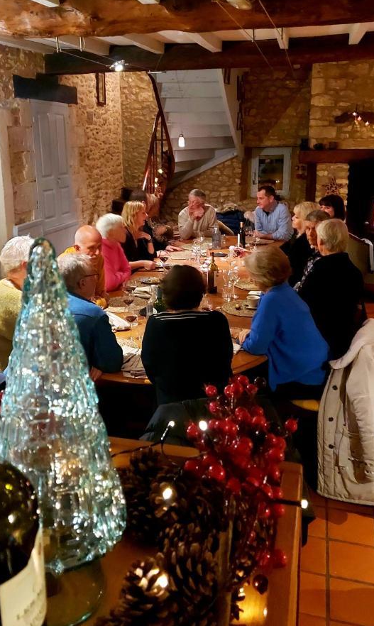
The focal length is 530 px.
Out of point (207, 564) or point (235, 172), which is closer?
point (207, 564)

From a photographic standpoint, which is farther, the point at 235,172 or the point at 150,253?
the point at 235,172

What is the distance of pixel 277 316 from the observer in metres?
2.75

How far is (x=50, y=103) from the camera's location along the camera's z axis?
6.51 metres

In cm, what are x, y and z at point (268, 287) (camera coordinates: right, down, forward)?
(44, -14, 284)

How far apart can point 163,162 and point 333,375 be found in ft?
23.4

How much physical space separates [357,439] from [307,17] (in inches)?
116

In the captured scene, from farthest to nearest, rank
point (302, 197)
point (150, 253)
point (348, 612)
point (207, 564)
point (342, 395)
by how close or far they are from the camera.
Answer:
point (302, 197) → point (150, 253) → point (342, 395) → point (348, 612) → point (207, 564)

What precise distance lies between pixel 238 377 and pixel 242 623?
0.42 metres

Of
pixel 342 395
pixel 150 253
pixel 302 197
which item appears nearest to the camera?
pixel 342 395

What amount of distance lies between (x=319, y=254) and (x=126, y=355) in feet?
6.50

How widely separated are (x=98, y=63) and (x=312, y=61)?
2.45 meters

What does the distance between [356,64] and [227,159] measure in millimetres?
3108

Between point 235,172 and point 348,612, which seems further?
point 235,172

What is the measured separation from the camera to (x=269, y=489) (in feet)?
2.67

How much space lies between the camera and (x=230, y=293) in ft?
12.4

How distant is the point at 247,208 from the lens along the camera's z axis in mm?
10744

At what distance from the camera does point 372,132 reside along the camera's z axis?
823 centimetres

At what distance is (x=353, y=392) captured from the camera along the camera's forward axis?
252cm

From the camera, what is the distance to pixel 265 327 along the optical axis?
107 inches

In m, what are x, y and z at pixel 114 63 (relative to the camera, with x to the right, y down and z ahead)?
(-0.83, -2.85, 6.10)

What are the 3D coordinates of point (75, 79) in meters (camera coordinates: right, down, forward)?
(-1.51, -3.17, 7.23)

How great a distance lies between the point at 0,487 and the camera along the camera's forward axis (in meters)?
0.66
